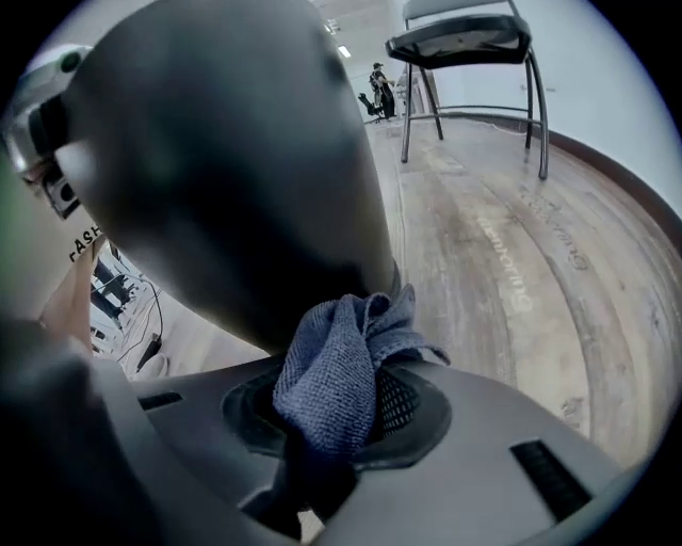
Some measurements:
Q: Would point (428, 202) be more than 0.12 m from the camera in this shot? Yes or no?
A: yes
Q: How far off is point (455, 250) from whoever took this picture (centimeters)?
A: 19.3
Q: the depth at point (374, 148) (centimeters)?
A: 85.5
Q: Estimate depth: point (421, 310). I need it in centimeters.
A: 16.0
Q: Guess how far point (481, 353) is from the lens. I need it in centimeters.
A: 10.9
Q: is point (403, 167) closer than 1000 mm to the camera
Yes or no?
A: yes
